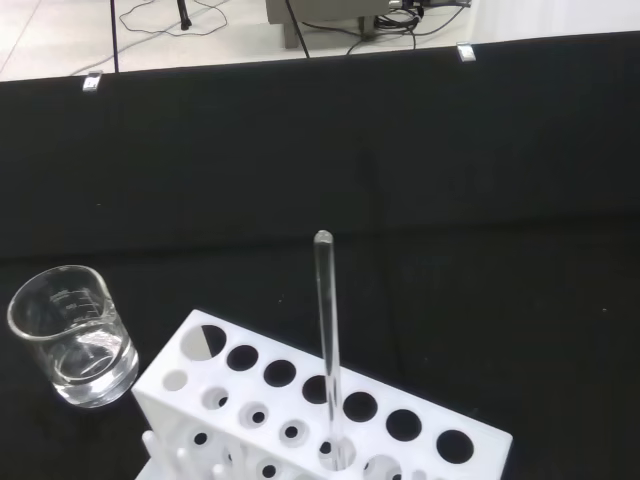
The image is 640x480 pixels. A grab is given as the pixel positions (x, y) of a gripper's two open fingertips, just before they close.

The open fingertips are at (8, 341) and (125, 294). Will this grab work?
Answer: Yes

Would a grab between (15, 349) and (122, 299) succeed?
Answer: Yes

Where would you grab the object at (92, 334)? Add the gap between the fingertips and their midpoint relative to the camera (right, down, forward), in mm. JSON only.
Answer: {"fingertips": [[10, 356], [126, 295]], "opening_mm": 89, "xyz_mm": [-187, 62, 456]}

